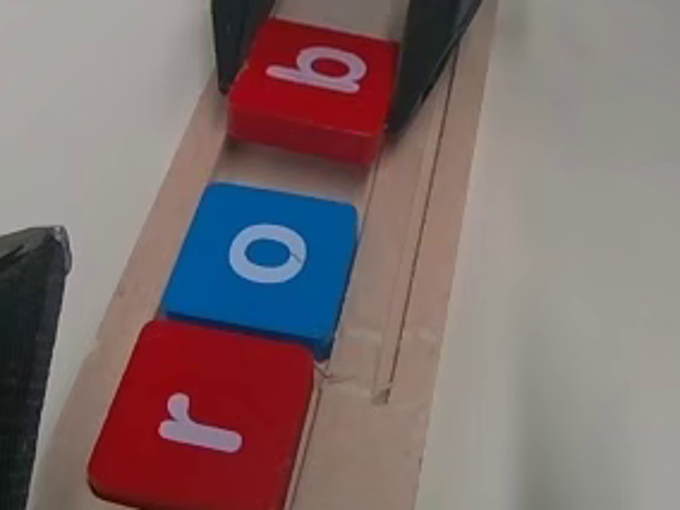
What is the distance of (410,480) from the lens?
16.0 centimetres

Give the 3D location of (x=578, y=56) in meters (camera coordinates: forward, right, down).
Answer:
(0.229, 0.058, -0.049)

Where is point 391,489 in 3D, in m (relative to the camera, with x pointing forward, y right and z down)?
(0.158, 0.008, 0.038)

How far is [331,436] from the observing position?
0.531 feet

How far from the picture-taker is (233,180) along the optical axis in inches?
7.66

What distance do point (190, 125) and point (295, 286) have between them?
0.178ft

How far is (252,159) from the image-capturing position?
0.647ft

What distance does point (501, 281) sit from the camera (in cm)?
18.9

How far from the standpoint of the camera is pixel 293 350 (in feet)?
0.528

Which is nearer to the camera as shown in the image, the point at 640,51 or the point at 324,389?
the point at 324,389

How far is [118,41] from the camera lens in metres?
0.224

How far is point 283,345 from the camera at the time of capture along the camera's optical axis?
0.162 m

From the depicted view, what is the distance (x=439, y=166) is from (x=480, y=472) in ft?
0.209

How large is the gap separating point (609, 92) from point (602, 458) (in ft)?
0.303

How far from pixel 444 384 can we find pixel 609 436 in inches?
1.20

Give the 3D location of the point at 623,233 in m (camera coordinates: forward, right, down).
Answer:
(0.198, 0.059, -0.005)

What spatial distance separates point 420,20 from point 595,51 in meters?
0.062

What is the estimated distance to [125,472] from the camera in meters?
0.149

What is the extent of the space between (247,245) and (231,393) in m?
0.030
